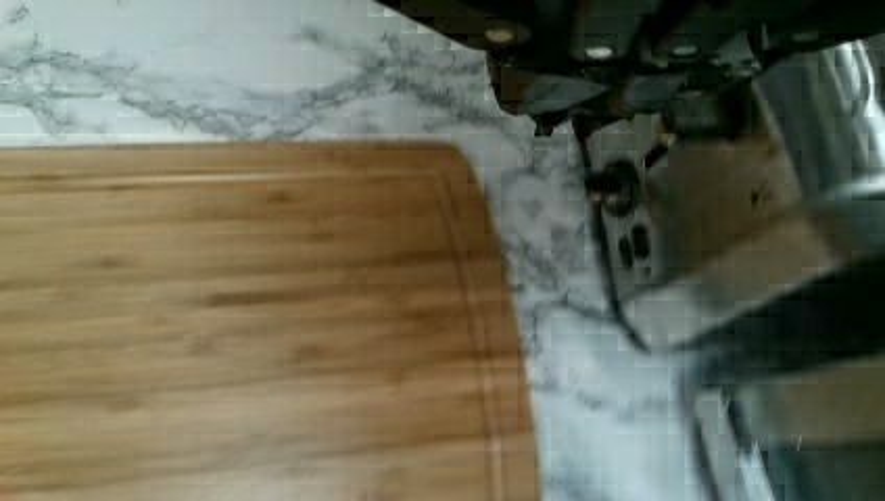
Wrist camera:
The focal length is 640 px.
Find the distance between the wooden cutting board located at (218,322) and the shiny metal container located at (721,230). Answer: 0.229 m
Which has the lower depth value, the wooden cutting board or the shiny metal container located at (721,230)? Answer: the shiny metal container
